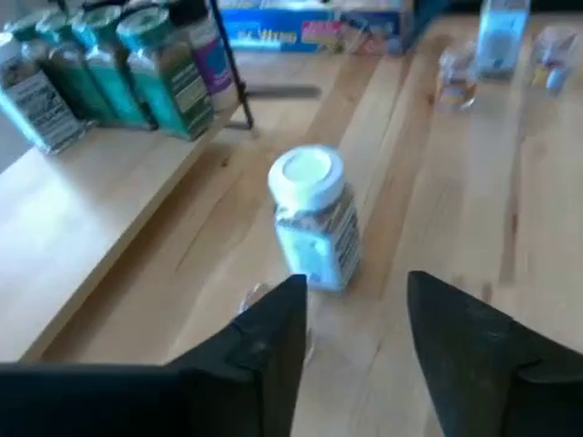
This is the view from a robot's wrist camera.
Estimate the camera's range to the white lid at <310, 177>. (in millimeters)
Around 225 mm.

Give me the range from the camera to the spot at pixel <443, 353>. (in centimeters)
Roughly 7.9 cm from the viewpoint.

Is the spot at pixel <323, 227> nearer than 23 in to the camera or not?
Yes

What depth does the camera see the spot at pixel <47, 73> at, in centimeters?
40.0 cm or so.

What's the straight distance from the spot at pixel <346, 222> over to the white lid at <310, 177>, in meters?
Roughly 0.045 m in a straight line.

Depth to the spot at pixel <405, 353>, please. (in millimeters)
Around 253 mm.

